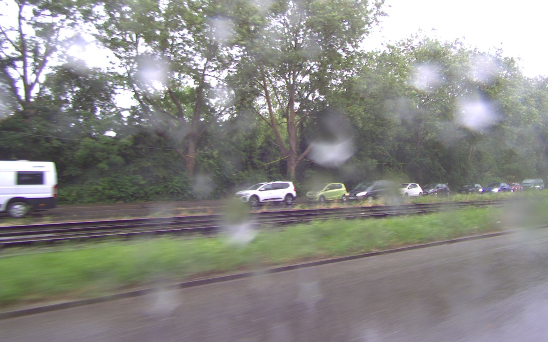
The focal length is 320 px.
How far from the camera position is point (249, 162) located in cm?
2858

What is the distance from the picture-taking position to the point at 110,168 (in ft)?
72.6

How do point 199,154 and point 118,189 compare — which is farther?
point 199,154

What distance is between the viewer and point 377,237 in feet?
22.3

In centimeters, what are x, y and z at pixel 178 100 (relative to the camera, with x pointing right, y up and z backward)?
(-885, 630, -2977)

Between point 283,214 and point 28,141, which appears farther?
point 28,141

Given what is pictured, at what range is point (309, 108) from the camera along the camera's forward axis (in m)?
32.1

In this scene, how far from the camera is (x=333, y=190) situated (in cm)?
2550

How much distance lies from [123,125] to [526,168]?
6962 centimetres

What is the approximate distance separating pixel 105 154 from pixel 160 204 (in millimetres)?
4994

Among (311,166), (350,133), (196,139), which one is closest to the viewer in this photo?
(196,139)

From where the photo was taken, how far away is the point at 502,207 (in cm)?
1022

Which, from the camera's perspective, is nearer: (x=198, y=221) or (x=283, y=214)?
(x=198, y=221)

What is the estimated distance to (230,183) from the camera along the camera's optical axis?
27.1 metres

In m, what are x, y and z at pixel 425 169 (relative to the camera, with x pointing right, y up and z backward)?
(19.47, 0.18, -41.19)

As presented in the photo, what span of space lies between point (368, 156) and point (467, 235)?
2637 centimetres

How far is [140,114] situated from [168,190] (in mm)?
5593

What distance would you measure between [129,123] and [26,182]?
9.99 m

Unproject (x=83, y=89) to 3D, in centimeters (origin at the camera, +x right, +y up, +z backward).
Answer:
(-1875, 773, -3162)

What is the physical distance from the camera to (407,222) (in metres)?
7.77

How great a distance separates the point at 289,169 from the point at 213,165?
9.59 m

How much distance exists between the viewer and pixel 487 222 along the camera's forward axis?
8.99 meters

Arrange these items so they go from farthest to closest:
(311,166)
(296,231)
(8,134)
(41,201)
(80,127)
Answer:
(311,166) → (80,127) → (8,134) → (41,201) → (296,231)
